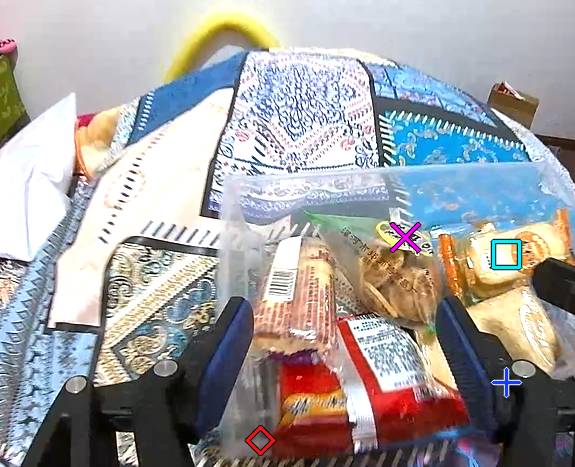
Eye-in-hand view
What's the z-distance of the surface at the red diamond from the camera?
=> The distance from the camera to the surface at the red diamond is 12 cm.
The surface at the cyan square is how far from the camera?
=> From where the picture was taken, the surface at the cyan square is about 18 cm away.
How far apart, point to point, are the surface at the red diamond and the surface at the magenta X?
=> The surface at the red diamond and the surface at the magenta X sit about 14 cm from each other.
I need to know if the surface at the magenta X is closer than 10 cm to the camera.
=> nope
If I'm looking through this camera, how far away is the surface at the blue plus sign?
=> The distance between the lens and the surface at the blue plus sign is 6 cm.
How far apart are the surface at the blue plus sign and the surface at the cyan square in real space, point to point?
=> A string stretched from the surface at the blue plus sign to the surface at the cyan square would measure 14 cm.
